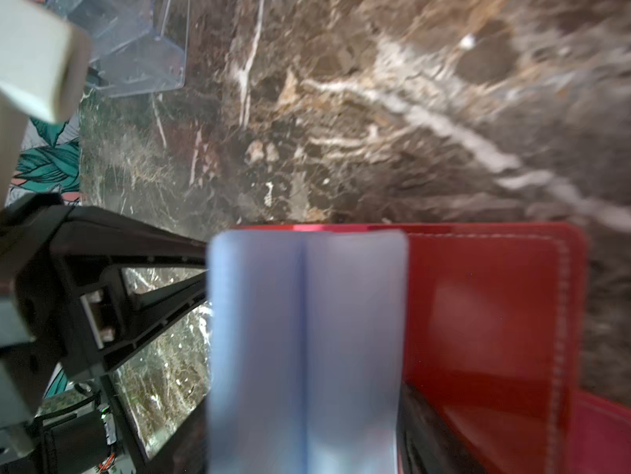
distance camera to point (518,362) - 8 centimeters.
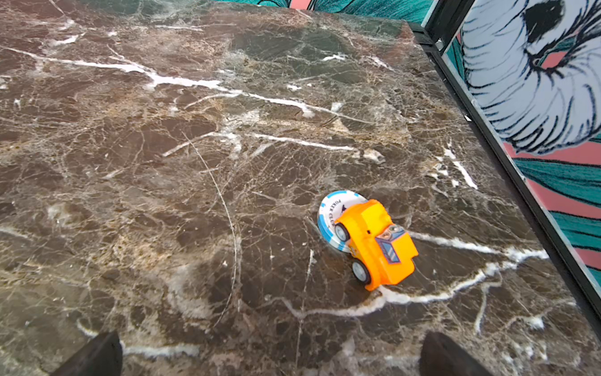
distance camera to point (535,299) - 21 centimeters.
